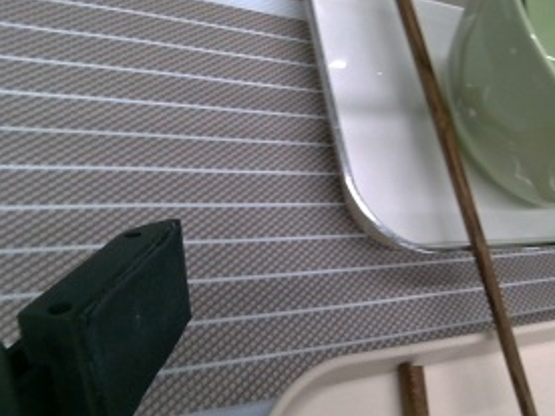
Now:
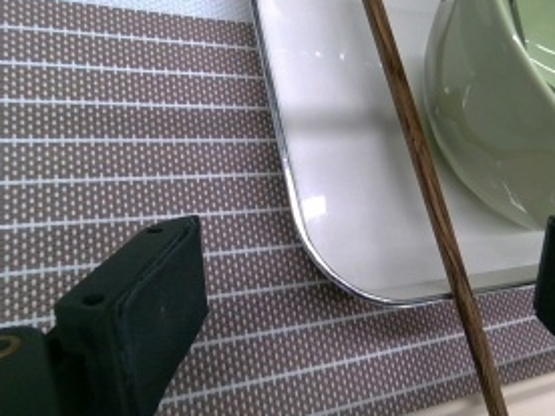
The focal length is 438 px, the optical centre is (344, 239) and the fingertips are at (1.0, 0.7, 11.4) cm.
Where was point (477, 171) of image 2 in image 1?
[492, 151]
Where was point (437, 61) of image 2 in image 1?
[460, 59]
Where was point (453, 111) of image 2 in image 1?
[474, 101]
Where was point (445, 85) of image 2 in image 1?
[467, 80]
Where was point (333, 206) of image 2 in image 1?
[369, 175]
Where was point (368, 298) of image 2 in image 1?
[405, 244]
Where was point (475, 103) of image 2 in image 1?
[494, 92]
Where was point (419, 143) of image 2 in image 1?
[445, 123]
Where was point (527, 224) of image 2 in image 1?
[533, 198]
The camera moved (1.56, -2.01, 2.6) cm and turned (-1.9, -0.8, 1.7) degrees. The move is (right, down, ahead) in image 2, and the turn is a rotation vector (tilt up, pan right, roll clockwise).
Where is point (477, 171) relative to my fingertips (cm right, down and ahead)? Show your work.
In image 1: (492, 151)
Lens distortion: small
With the camera's turn undone = (492, 151) rotated by (1.9, 0.8, -1.7) degrees = (497, 131)
Parallax in y = 131 - 171 = -40 px
Pixels from centre = 131 - 239 = -108 px
Depth = (focal length * move down - pixels from centre * move ahead) / parallax = (438 * (-2.01) - (-108) * 2.6) / (-40) = (-880.38 - (-280.8)) / (-40) = -599.58 / (-40) = 15.0 cm
Right of the camera = (x - centre x) * depth / focal length = (477 - 344) * 15.0 / 438 = 4.6 cm
Down from the camera = (y - centre y) * depth / focal length = (171 - 239) * 15.0 / 438 = -2.3 cm
From the fingertips = (right, down, depth) - fingertips = (4.6, -2.3, 15.0) - (1.0, 0.7, 11.4) = (3.6, -3.0, 3.6) cm
Would closing now pinch that exact spot? no
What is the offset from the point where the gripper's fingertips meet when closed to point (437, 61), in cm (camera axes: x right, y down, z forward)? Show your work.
In image 1: (460, 59)
Lens distortion: small
With the camera's turn undone = (460, 59) rotated by (1.9, 0.8, -1.7) degrees = (463, 38)
Parallax in x = 463 - 437 = 26 px
Pixels from centre = 463 - 344 = 119 px
Depth = (focal length * move right - pixels from centre * move ahead) / parallax = (438 * 1.56 - 119 * 2.6) / 26 = (683.28 - 309.4) / 26 = 373.88 / 26 = 14.4 cm
Right of the camera = (x - centre x) * depth / focal length = (437 - 344) * 14.4 / 438 = 3.1 cm
Down from the camera = (y - centre y) * depth / focal length = (61 - 239) * 14.4 / 438 = -5.9 cm
From the fingertips = (right, down, depth) - fingertips = (3.1, -5.9, 14.4) - (1.0, 0.7, 11.4) = (2.1, -6.6, 3.0) cm
Would closing now pinch that exact spot? no
